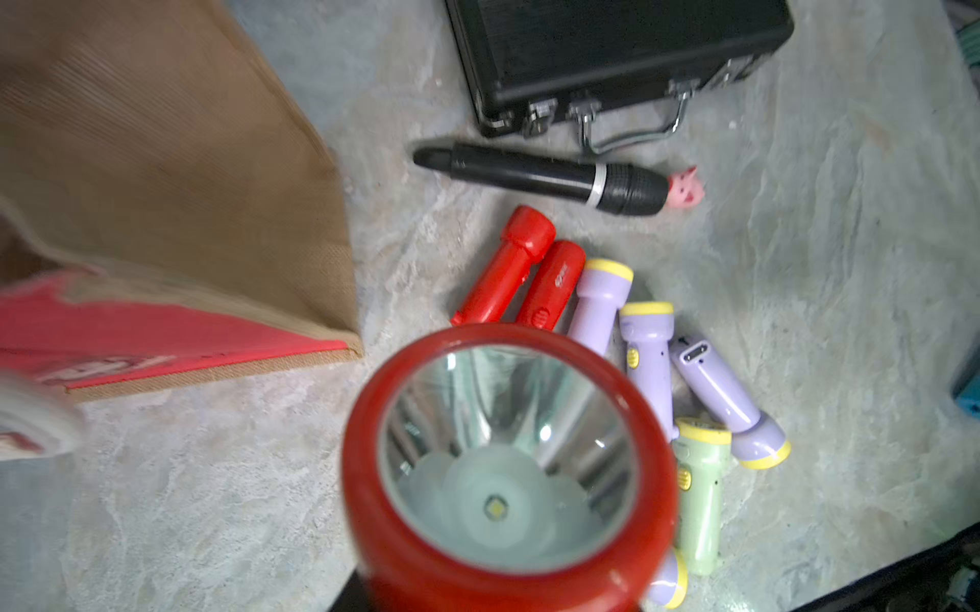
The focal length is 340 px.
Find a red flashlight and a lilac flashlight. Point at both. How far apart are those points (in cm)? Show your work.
Red flashlight: pixel (563, 264), depth ≈ 30.9 cm
Lilac flashlight: pixel (760, 444), depth ≈ 30.8 cm
Offset in the image plane ≈ 23.4 cm
Depth offset = 30.9 - 30.8 = 0.1 cm
Straight-line distance = sqrt(offset in the image plane^2 + depth offset^2) = sqrt(23.4^2 + 0.1^2) = 23.4 cm
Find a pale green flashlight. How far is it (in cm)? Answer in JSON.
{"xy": [702, 444], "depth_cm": 30.4}
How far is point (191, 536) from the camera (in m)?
0.301
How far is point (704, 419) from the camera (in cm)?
32.3
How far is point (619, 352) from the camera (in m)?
0.341
